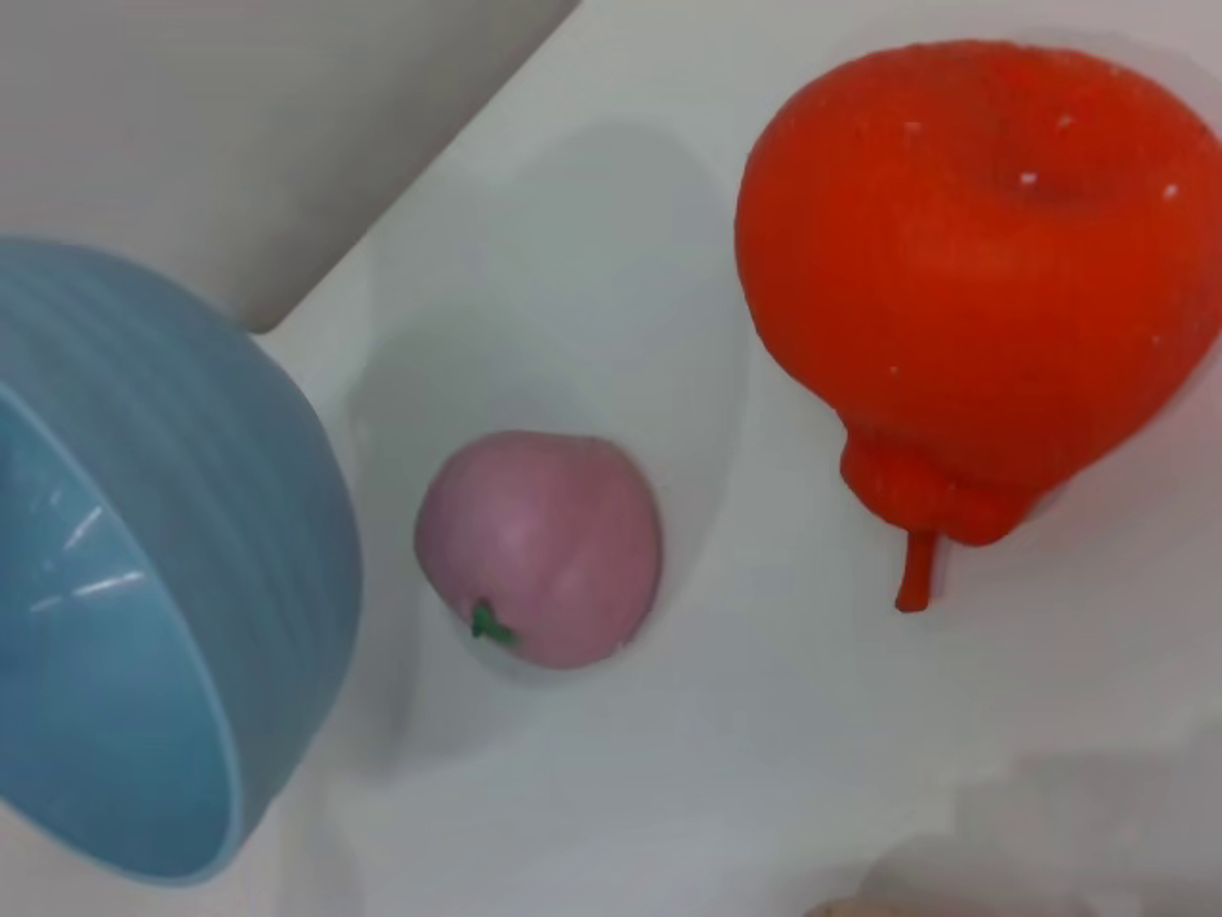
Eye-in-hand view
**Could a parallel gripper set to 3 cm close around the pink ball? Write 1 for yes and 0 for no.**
0

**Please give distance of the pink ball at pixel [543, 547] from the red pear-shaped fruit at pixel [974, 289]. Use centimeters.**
13.2 cm.

